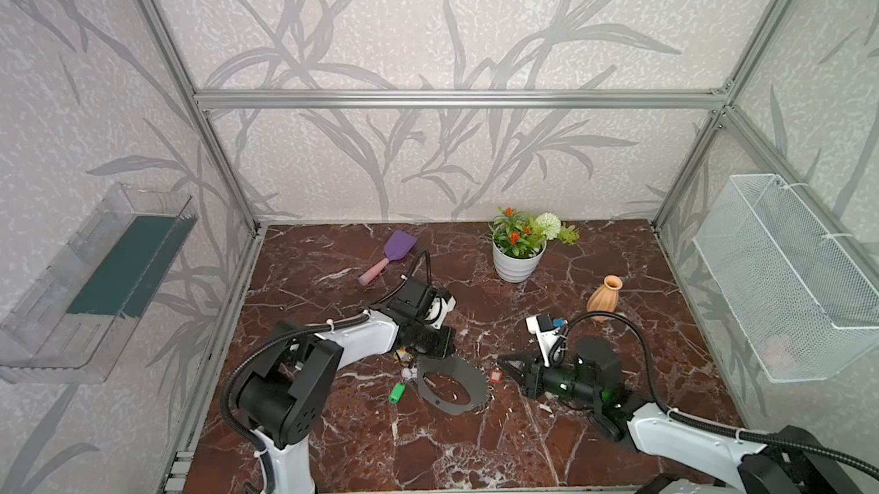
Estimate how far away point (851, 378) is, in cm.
70.0
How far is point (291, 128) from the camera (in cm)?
103.8
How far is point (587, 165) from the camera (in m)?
1.135
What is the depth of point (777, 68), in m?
0.851
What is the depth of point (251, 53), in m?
0.900
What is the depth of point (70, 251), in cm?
66.2
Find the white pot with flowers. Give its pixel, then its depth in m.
(519, 244), 0.994 m
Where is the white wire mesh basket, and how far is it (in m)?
(820, 321), 0.615 m
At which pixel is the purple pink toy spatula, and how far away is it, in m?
(399, 243), 1.163 m
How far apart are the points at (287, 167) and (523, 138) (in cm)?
61.4
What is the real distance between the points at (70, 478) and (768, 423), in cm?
126.8
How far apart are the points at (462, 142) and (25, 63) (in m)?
0.796
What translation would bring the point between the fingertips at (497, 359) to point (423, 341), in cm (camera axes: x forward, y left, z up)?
-0.2, 14.1, 3.5
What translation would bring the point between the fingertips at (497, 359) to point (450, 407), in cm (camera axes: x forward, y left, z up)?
6.6, 8.8, -11.6
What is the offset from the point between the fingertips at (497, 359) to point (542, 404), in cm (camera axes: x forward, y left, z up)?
6.7, -10.4, -11.0
